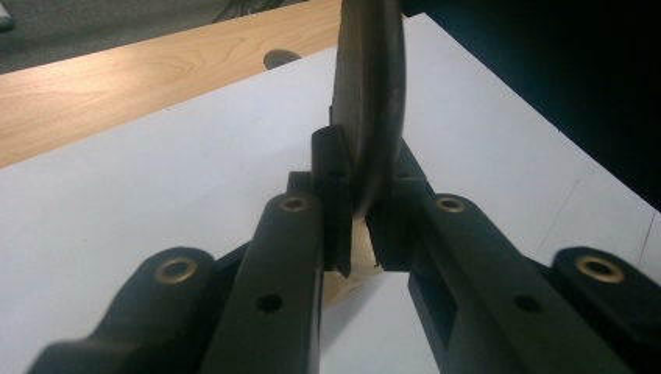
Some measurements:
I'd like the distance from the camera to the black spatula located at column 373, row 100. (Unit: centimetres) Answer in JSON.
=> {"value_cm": 7.4}
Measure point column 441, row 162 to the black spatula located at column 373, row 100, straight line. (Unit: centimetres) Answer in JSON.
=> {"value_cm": 28.4}
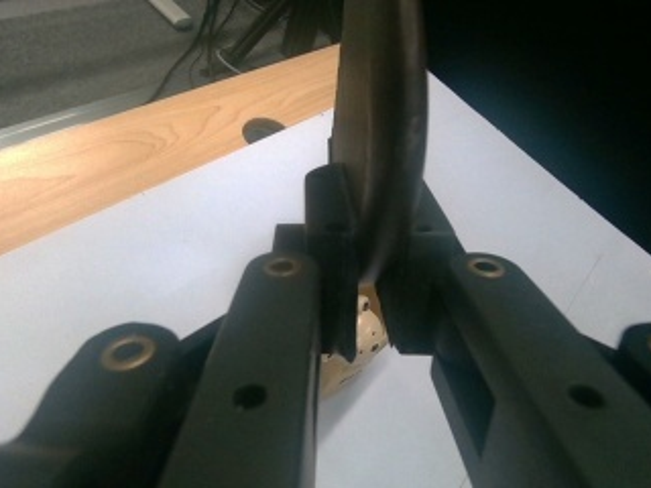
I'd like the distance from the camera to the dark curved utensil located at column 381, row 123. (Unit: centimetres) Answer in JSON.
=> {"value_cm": 7.4}
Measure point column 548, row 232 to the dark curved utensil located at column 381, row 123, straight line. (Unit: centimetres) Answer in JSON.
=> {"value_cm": 43.5}
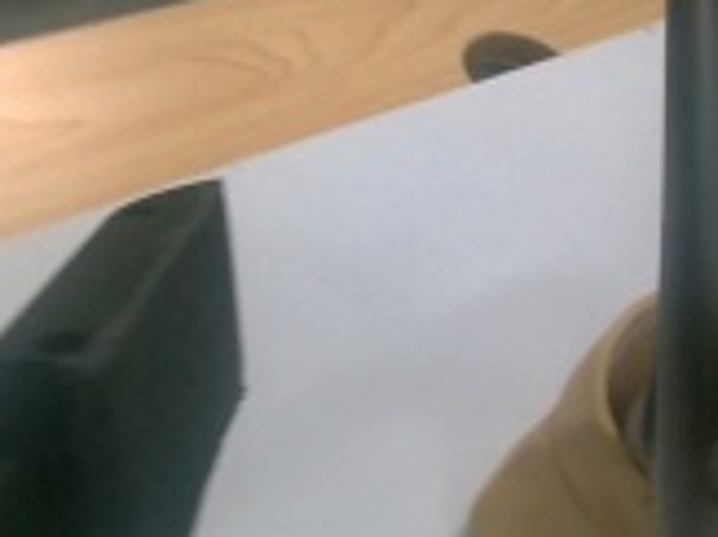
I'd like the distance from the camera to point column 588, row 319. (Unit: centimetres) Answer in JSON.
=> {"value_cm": 29.9}
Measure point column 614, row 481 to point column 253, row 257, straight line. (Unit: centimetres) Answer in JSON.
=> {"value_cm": 14.6}
